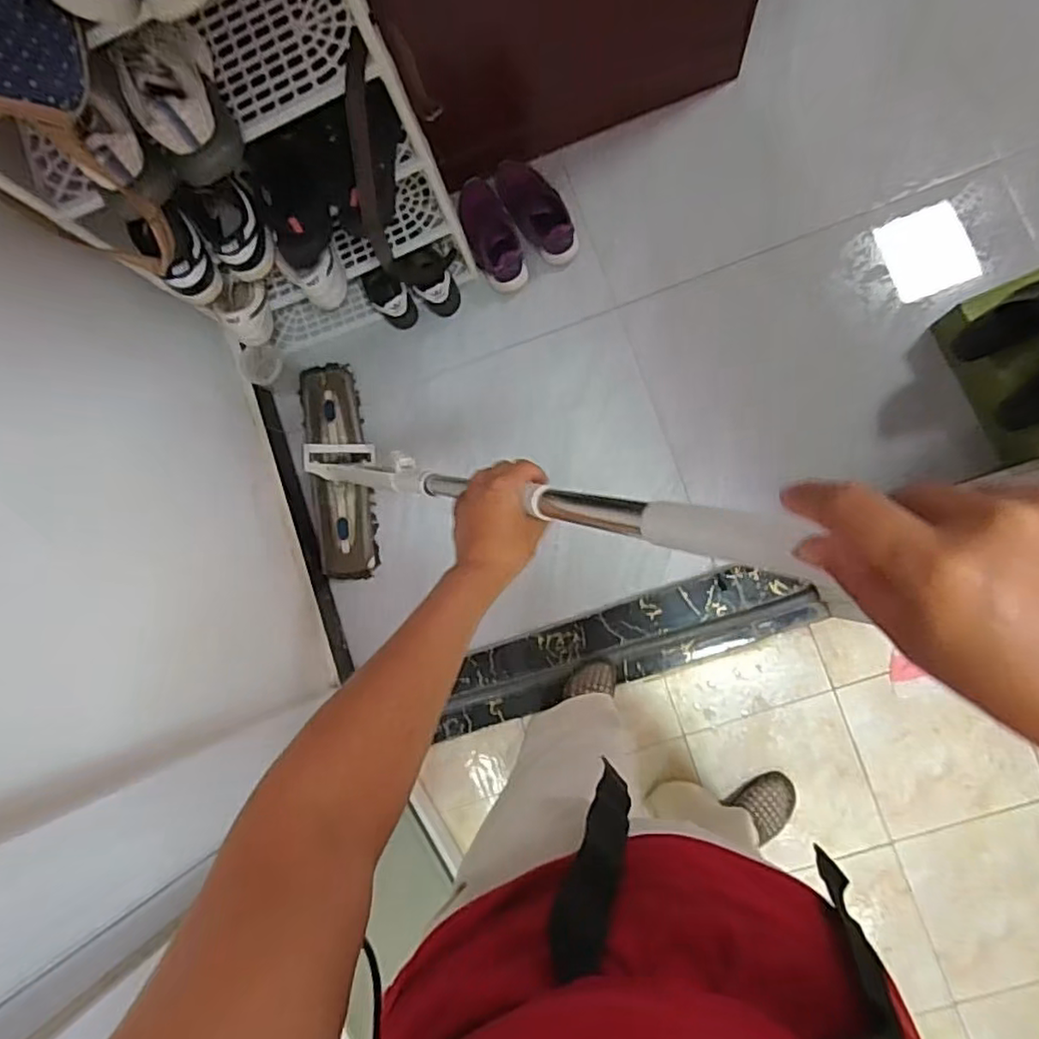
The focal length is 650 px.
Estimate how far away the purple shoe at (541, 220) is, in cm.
139.9
